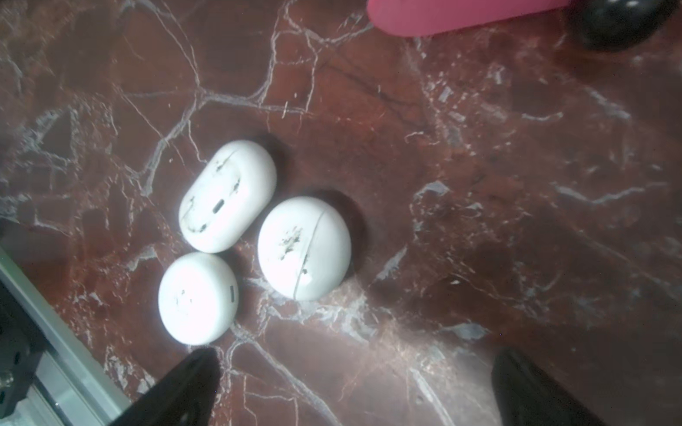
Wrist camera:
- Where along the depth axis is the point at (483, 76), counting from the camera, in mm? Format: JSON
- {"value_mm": 132}
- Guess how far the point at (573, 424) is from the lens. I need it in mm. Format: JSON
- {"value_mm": 64}
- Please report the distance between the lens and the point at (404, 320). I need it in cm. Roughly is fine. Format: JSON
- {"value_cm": 15}
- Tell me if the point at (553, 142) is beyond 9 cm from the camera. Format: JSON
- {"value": true}
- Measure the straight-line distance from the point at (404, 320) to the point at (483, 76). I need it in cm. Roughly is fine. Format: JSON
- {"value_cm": 12}
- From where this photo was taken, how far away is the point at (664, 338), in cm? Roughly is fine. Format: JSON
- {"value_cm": 11}
